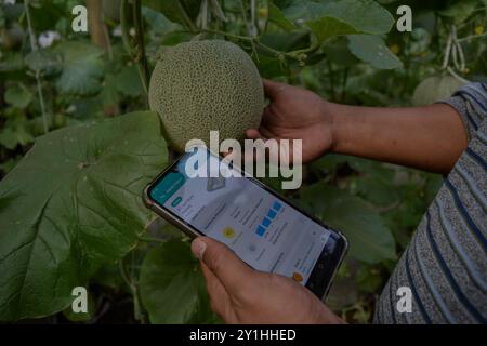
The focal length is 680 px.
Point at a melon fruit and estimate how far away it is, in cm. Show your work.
Location: (206, 92)
Edges: (148, 92), (263, 91)
Apparent size = sqrt((263 - 148)^2 + (92 - 91)^2) = 115 px
True size: about 13.0 cm
Distance = focal length * true size / apparent size = 680 * 13.0 / 115 = 76.9 cm
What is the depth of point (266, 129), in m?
0.95
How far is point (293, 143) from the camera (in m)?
0.93
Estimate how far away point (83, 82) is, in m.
1.10
